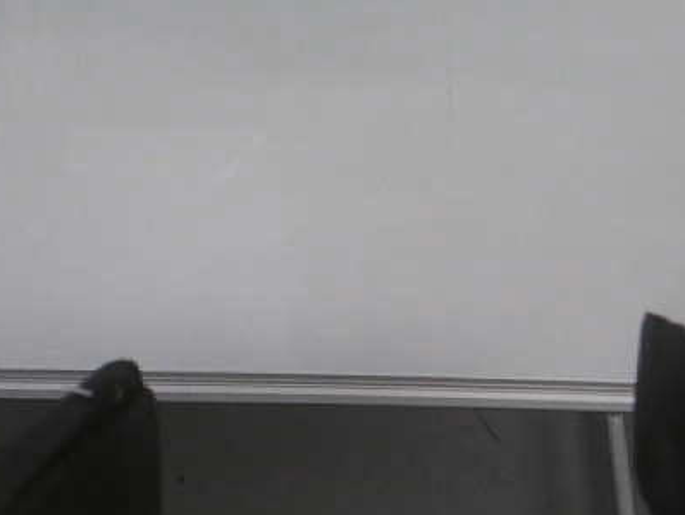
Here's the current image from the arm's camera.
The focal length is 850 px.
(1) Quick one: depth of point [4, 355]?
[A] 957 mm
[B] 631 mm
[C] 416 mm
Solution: [C]
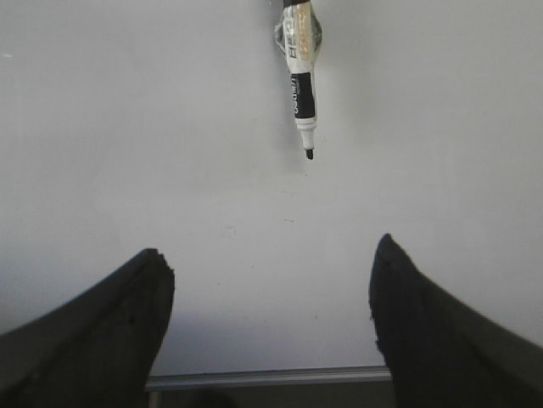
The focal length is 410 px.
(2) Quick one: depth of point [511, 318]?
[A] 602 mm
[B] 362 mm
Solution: [B]
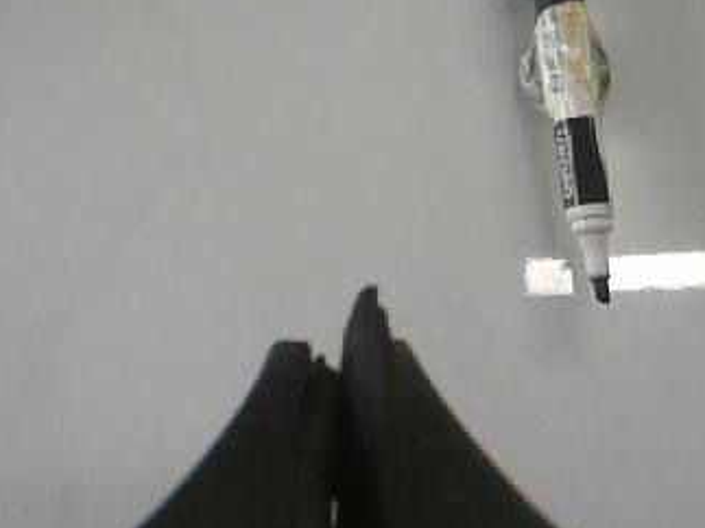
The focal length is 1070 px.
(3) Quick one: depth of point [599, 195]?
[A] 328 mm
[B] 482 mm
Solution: [A]
